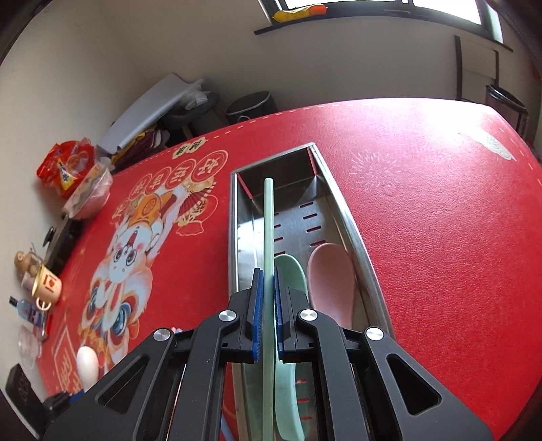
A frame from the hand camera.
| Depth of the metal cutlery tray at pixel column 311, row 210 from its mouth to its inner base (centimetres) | 4.0 cm |
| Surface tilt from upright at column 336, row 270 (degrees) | 67 degrees |
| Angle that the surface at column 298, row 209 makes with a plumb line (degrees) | 88 degrees |
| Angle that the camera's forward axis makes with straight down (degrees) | 42 degrees |
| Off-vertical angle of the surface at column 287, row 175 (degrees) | 5 degrees |
